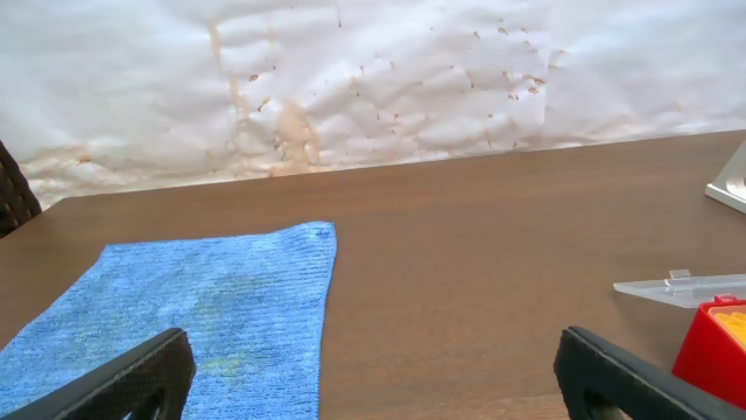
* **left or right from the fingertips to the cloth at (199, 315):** left
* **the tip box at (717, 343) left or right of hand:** right
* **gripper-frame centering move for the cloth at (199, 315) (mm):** 166 to the left, 169 down
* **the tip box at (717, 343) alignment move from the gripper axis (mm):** 194 to the right, 87 down
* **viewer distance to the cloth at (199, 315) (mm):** 350
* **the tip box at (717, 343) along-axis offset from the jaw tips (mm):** 99
